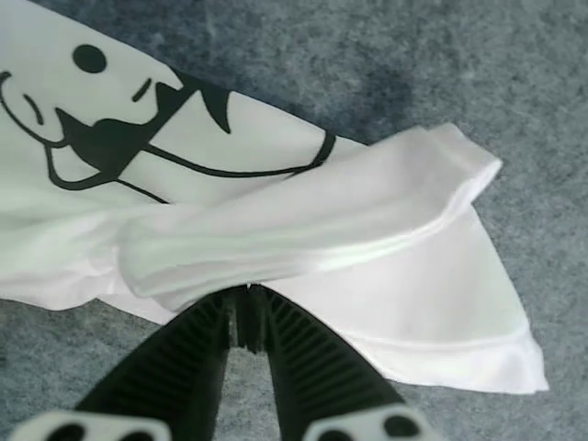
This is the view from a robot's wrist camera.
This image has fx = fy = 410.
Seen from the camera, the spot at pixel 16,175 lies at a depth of 5.3 in.
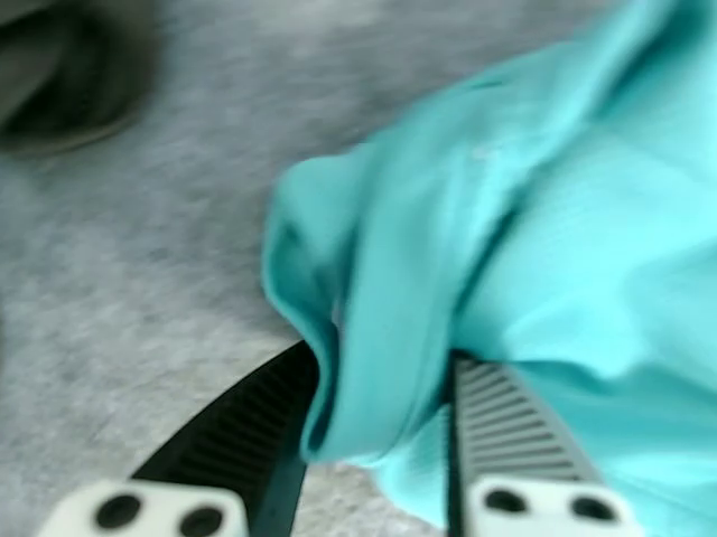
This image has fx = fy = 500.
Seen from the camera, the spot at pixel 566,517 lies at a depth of 2.8 in.
